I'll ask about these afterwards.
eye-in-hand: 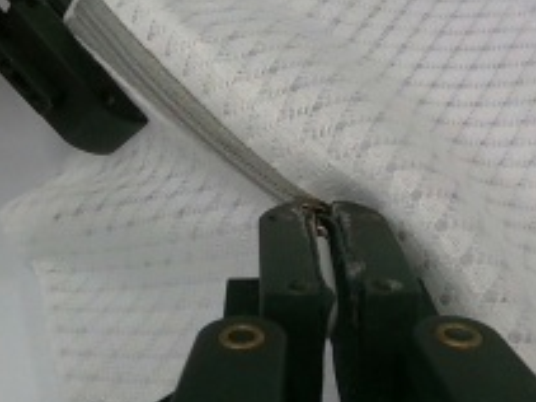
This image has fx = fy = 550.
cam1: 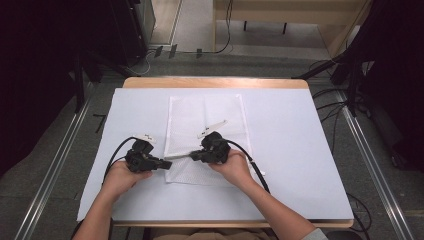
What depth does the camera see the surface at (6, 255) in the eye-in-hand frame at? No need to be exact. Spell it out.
Eighteen centimetres.
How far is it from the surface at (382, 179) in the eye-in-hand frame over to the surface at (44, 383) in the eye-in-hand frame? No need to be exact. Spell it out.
Eleven centimetres.
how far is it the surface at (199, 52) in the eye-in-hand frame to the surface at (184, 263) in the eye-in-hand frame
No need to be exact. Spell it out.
Six centimetres.
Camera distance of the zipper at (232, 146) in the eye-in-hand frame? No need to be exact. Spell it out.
Eleven centimetres.
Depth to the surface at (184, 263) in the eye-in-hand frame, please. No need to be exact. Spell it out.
Fifteen centimetres.
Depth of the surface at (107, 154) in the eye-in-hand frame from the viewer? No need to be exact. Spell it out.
Sixteen centimetres.
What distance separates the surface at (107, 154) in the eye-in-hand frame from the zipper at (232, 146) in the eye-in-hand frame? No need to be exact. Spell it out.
Six centimetres.
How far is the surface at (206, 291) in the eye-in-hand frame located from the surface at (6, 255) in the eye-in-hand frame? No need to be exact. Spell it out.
Eight centimetres.
